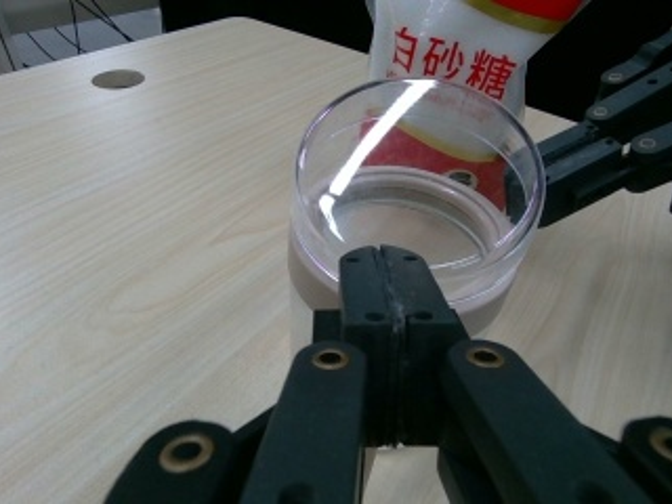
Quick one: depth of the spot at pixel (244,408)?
204 mm
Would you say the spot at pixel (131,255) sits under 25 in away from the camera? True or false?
true
